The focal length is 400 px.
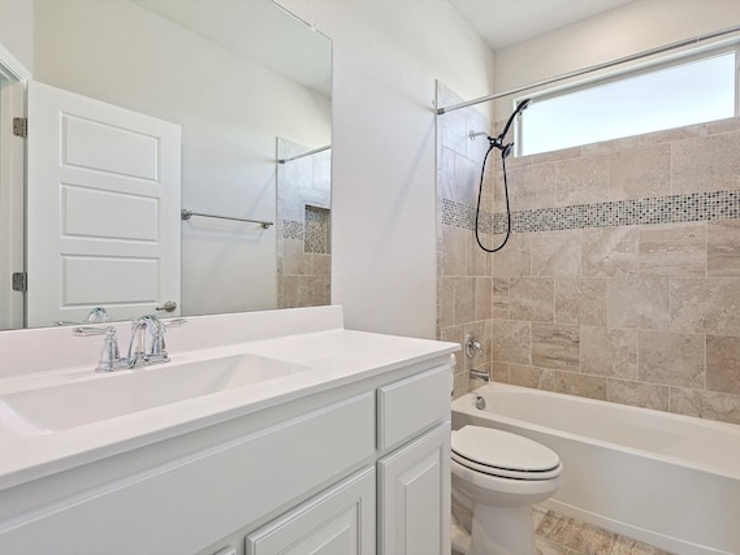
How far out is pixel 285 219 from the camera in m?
1.47

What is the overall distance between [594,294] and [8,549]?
255 cm

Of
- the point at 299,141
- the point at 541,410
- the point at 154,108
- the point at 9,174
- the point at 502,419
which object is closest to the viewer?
the point at 9,174

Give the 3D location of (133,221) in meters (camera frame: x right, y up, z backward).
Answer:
(-0.63, 0.15, -1.09)

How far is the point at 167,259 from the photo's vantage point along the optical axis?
117 centimetres

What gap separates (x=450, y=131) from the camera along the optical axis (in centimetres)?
230

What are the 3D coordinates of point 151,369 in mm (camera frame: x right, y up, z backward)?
(-501, -213, -936)

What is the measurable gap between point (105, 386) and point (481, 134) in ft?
7.83

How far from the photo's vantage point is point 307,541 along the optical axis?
30.2 inches

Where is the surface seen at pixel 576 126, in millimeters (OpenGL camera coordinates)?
(1301, 947, -2441)

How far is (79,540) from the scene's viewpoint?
1.64 feet

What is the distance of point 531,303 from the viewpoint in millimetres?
2532

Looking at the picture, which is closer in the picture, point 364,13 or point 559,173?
point 364,13

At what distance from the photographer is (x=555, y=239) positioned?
2437mm

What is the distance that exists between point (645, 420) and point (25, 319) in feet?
8.55

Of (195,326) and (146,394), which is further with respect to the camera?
(195,326)

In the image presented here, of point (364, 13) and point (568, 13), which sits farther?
point (568, 13)

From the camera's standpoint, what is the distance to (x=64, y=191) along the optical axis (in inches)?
38.6

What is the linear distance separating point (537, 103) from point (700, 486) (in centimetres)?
230

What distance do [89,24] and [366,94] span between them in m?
1.02

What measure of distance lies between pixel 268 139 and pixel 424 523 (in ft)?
4.33

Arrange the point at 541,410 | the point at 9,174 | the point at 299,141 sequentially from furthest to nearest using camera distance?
the point at 541,410
the point at 299,141
the point at 9,174

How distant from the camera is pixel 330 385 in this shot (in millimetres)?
814
